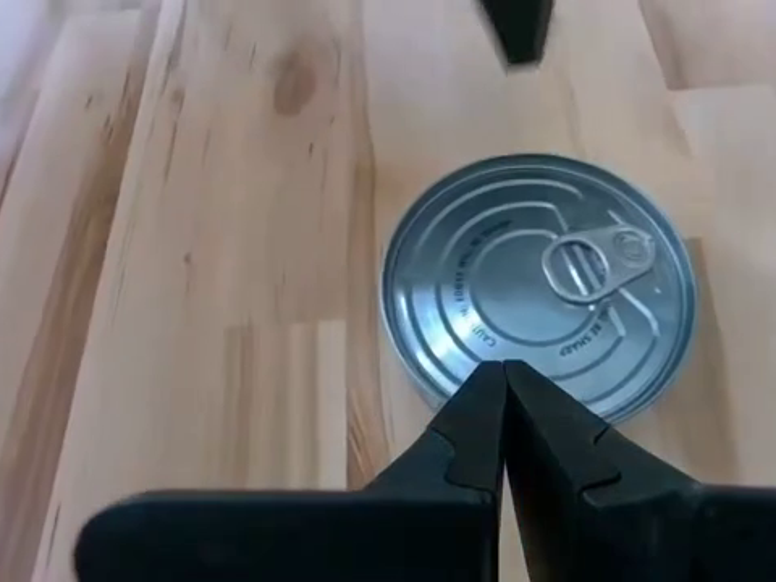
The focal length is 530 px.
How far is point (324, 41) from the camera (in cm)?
23.2
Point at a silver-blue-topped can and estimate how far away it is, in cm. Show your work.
Position in the image: (540, 269)
Edges: (384, 270), (695, 298)
Apparent size = √((695 - 384)² + (298 - 270)²) = 312 px
Physical size ≈ 8.6 cm
Depth = focal length × physical size / apparent size = 530 × 8.6 / 312 = 14.6 cm
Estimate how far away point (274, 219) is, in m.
0.19
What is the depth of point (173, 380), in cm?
16.8
